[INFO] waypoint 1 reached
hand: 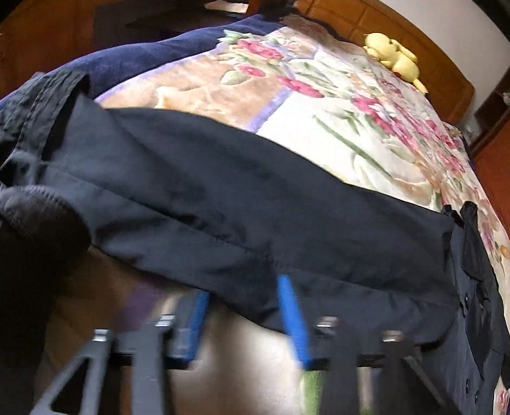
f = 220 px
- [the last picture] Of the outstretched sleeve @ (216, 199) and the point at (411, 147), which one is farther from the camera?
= point at (411, 147)
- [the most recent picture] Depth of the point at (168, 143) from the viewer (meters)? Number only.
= 0.121
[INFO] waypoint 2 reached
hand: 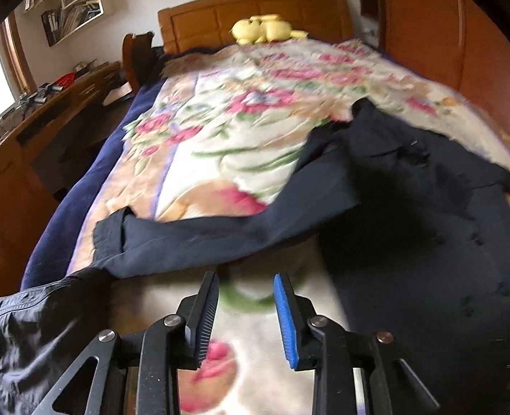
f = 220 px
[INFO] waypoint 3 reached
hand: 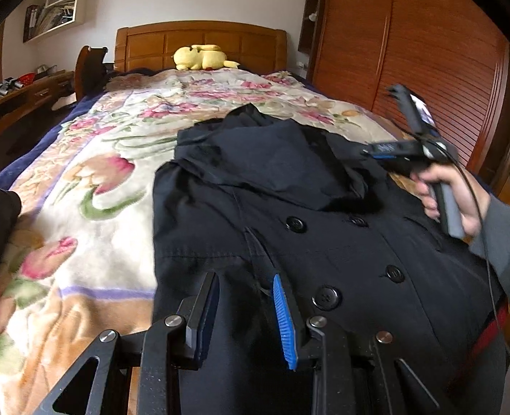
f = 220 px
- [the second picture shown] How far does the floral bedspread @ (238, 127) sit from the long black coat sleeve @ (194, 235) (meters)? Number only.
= 0.301
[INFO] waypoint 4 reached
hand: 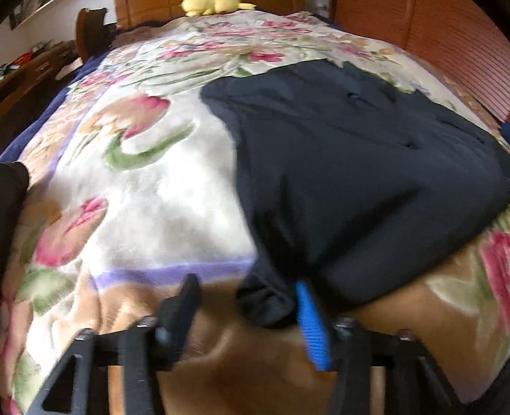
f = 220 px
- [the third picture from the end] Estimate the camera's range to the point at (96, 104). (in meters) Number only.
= 1.022
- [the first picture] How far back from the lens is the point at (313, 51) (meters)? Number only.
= 0.558
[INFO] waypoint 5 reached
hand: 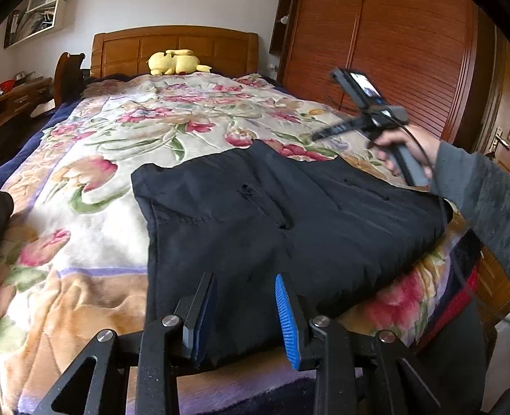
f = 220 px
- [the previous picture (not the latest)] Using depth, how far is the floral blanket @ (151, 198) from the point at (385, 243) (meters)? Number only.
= 0.166
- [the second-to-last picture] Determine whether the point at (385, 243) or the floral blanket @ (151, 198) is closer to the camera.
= point at (385, 243)
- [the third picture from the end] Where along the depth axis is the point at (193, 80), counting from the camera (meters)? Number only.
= 1.158
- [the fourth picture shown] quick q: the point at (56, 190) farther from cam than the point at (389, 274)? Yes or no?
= Yes
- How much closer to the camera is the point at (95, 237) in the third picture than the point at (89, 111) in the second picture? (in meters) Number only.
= 0.766
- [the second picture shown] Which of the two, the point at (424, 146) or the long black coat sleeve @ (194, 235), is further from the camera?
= point at (424, 146)
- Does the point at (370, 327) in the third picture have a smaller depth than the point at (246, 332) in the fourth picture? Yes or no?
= No
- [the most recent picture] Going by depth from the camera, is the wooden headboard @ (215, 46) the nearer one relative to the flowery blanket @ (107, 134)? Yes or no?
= No
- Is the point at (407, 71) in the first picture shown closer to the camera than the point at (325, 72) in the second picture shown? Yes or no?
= No
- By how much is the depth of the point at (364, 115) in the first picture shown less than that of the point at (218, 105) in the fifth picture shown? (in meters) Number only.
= 0.482
